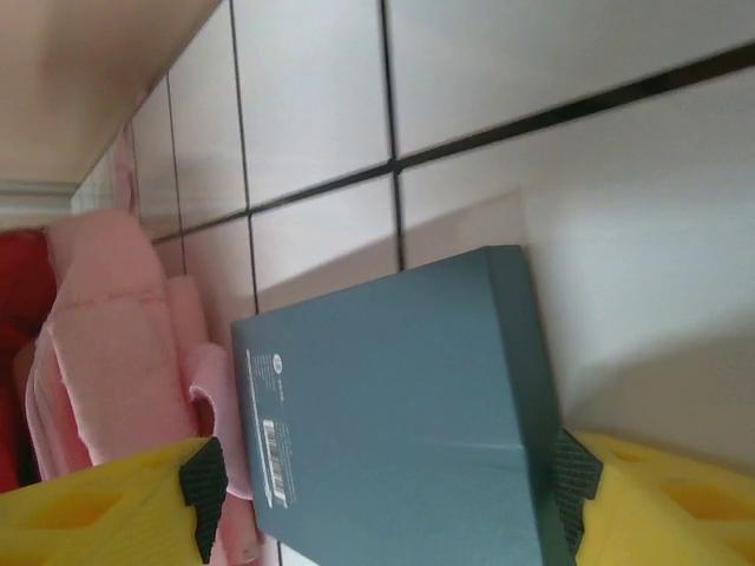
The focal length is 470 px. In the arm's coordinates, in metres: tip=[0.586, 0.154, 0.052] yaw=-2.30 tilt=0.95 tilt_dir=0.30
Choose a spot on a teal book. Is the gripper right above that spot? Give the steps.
Teal book: at (401, 401)
Spot straight below the gripper: (446, 439)
Error right in the picture ~ -0.014 m
Error up in the picture ~ 0.005 m
Picture right, in the arm's axes = (cos(yaw), sin(yaw)) = (cos(-2.30), sin(-2.30)) = (-0.666, -0.746)
Picture up, in the arm's axes = (-sin(yaw), cos(yaw)) = (0.746, -0.666)
Move = error right * picture right + error up * picture up = -0.014 * (-0.666, -0.746) + 0.005 * (0.746, -0.666) = (0.013, 0.007) m
New position = tip + move = (0.586, 0.154) + (0.013, 0.007) = (0.599, 0.161) m
Distance to move = sqrt(0.013**2 + 0.007**2) = 0.015 m
Lined up (within 0.02 m)? 0.015 < 0.02, so yes
